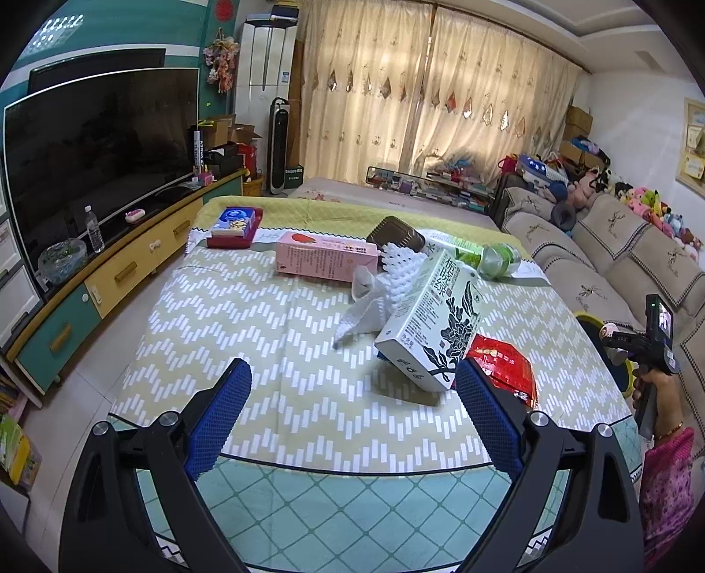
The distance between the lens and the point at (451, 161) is 8.2 feet.
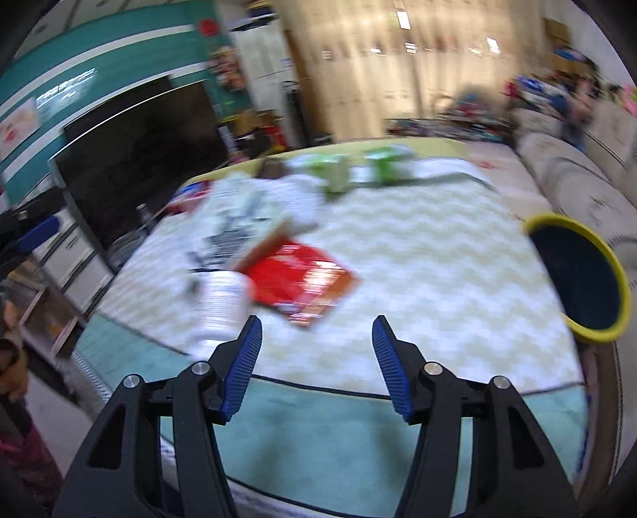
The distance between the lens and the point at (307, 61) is 7.0 feet.
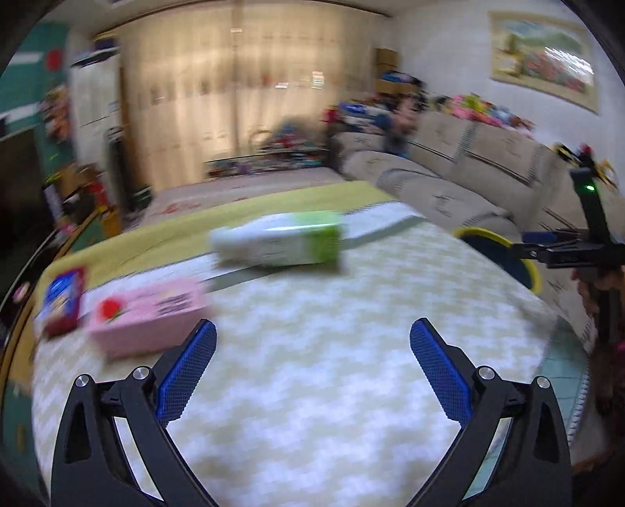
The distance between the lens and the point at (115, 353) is 0.5 feet.
